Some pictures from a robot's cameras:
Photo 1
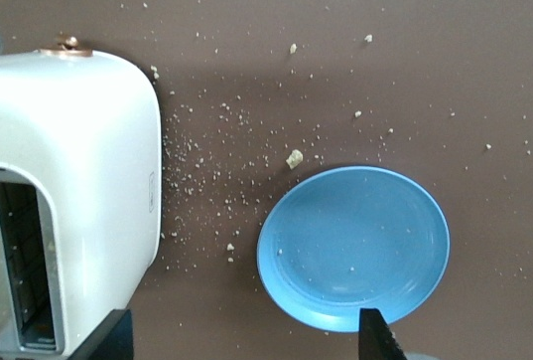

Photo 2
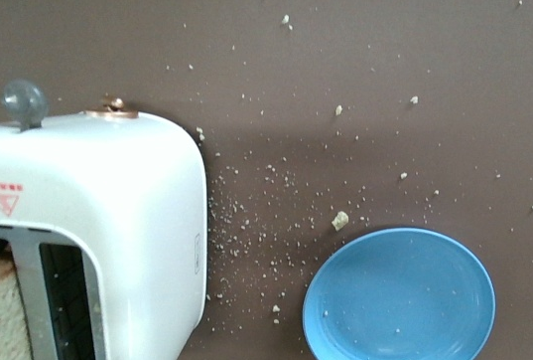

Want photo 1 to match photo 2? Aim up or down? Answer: up
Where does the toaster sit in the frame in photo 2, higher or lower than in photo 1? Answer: lower
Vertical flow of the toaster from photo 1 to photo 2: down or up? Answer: down
